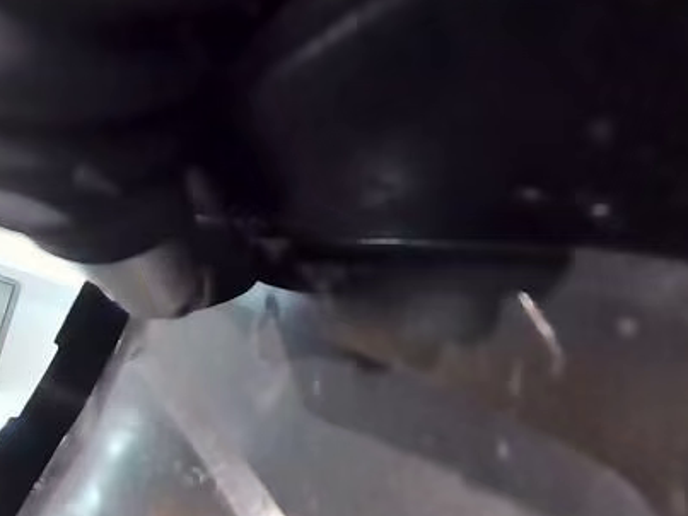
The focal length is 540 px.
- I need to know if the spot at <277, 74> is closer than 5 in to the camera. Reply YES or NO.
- YES.
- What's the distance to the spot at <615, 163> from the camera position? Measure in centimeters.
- That's 6.6 cm.
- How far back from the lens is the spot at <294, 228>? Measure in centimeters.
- Estimated at 8.1 cm.
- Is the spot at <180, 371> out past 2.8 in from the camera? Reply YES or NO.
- YES.
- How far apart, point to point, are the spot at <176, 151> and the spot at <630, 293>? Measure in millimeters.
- Looks like 60 mm.
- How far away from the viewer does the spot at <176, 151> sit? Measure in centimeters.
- Roughly 6.9 cm from the viewpoint.
